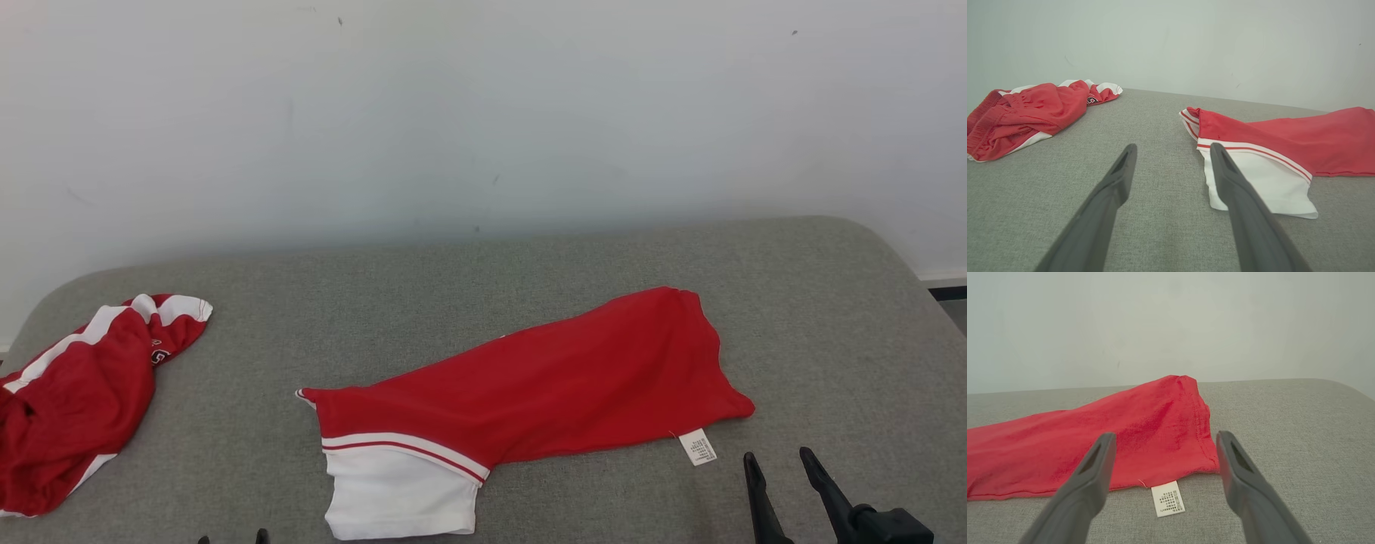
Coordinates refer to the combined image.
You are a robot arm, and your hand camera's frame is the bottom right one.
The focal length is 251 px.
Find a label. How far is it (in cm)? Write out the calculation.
Pixel: (1167, 498)
Edges: (1154, 503), (1181, 496)
Apparent size = √((1181 − 1154)² + (503 − 496)²) = 28 px
True size ≈ 2.6 cm
Depth = focal length × true size ÷ apparent size = 251 × 2.6 ÷ 28 = 23.3 cm
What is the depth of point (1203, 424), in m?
0.302
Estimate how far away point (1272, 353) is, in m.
0.631
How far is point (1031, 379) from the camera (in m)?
0.681
